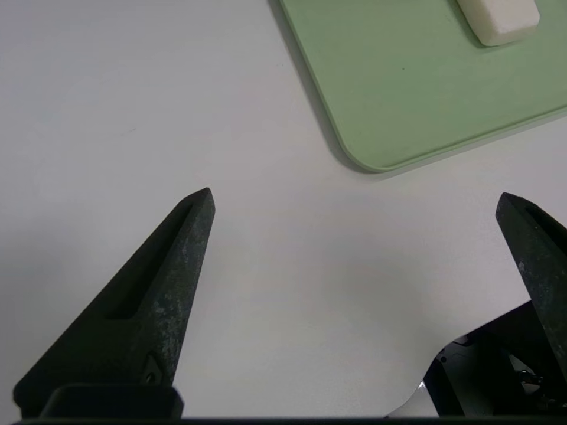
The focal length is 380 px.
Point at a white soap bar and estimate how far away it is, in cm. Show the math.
Location: (502, 19)
Edge pixels: (468, 23), (538, 23)
Size in pixels = 538 − 468 = 70 px
Real size ≈ 6.4 cm
Depth = focal length × real size / size in pixels = 380 × 6.4 / 70 = 34.7 cm
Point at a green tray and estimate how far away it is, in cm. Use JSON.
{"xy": [426, 92], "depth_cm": 34.1}
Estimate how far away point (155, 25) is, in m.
0.301
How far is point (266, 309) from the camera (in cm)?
27.2
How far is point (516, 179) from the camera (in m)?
0.344
